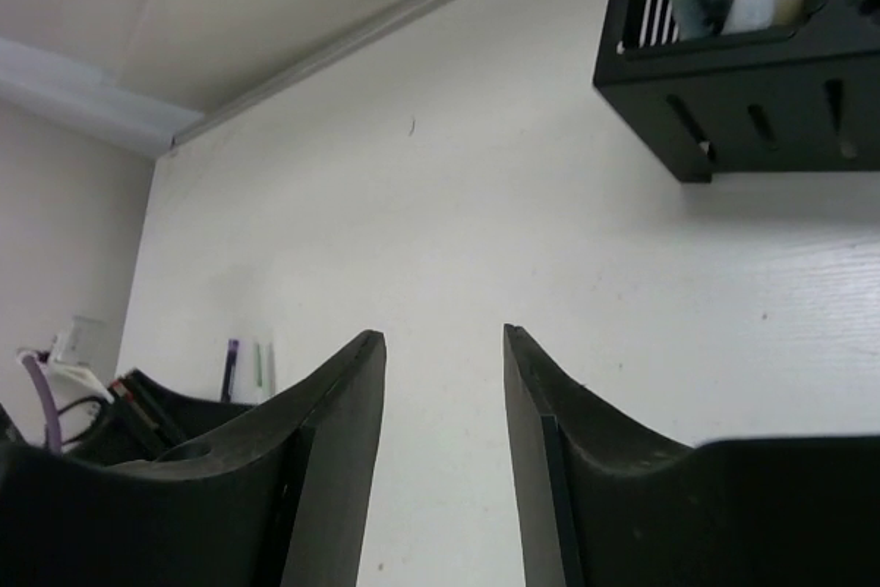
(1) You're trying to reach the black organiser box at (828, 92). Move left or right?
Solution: right
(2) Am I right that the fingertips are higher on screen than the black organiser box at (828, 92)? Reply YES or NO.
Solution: NO
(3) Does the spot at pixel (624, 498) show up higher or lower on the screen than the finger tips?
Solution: lower
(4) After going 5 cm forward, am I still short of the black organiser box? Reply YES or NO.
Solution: YES
